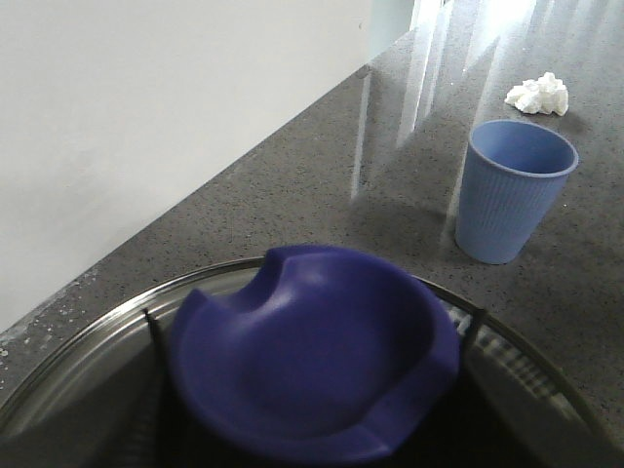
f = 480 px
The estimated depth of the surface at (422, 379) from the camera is 9 centimetres.
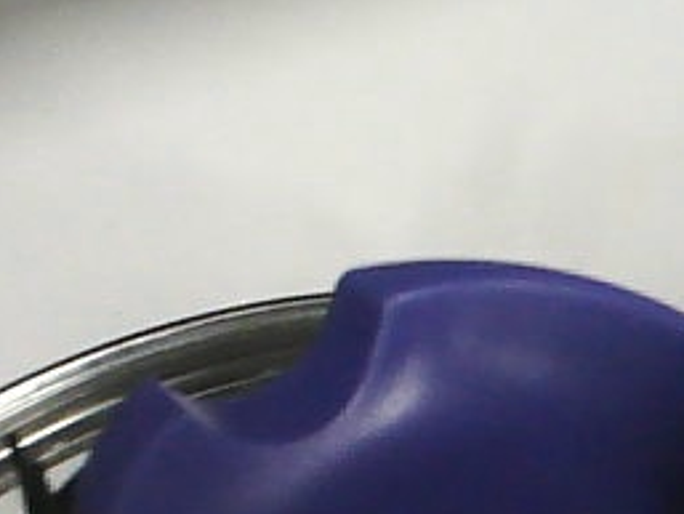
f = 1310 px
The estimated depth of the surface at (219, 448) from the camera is 10 centimetres.
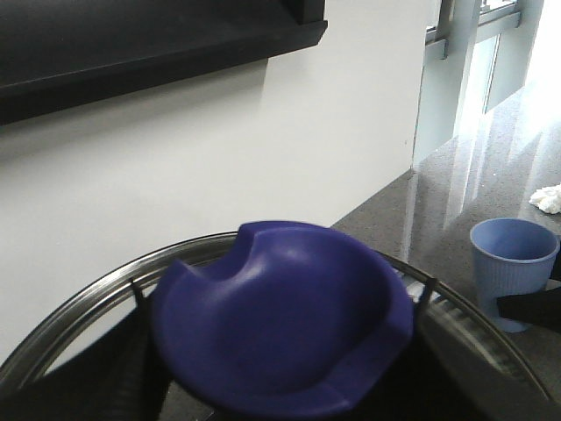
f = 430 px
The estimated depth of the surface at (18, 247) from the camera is 33 centimetres.
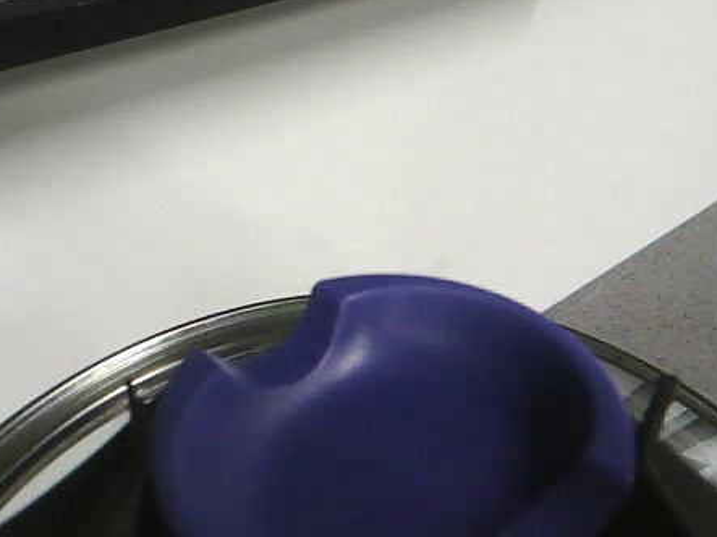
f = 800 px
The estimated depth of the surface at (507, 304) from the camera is 11 centimetres.
